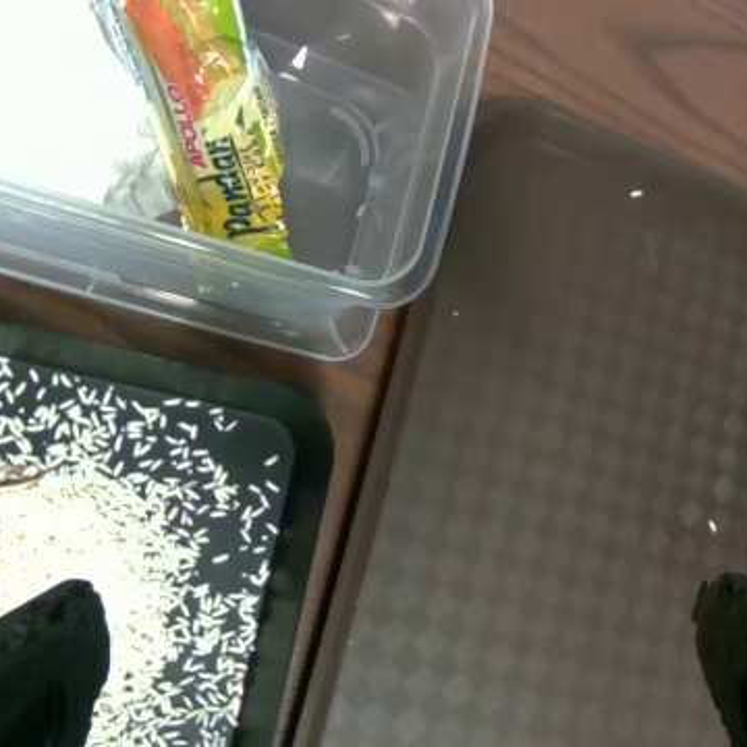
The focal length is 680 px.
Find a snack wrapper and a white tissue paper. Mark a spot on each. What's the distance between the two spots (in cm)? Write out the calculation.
Snack wrapper: at (177, 40), depth ≈ 25.6 cm
White tissue paper: at (21, 104), depth ≈ 27.1 cm
Gap in the image plane ≈ 7.1 cm
Depth gap = 27.1 - 25.6 = 1.5 cm
Straight-line distance = sqrt(gap in the image plane^2 + depth gap^2) = sqrt(7.1^2 + 1.5^2) = 7.3 cm
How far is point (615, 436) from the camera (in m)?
0.34
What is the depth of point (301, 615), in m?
0.29
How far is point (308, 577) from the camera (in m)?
0.29
